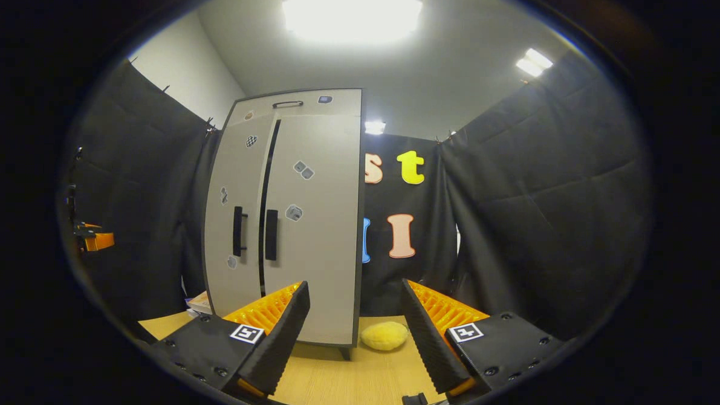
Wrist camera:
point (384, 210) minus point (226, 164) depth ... 723 mm.
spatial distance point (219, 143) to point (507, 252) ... 1318 mm.
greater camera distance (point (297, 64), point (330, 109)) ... Point (297, 64).
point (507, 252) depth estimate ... 680 mm.
